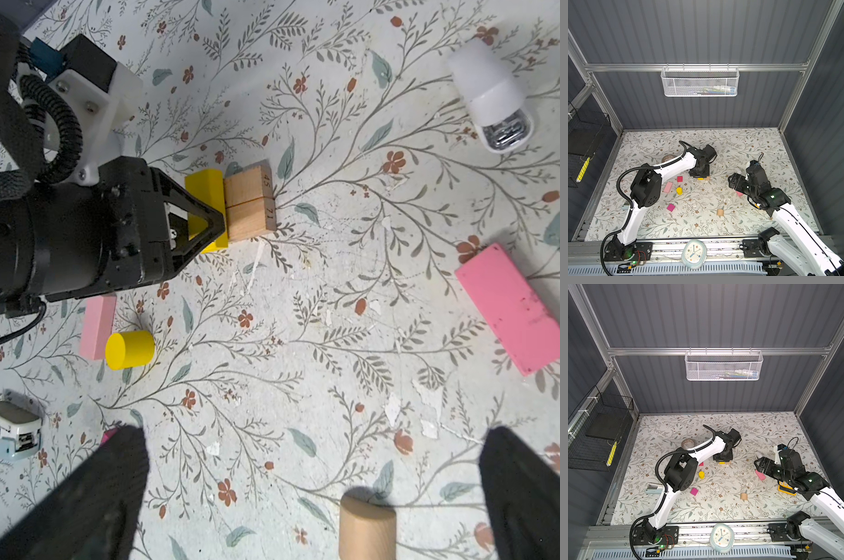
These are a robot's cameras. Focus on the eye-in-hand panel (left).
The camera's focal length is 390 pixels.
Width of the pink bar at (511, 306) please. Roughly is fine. About 3cm.
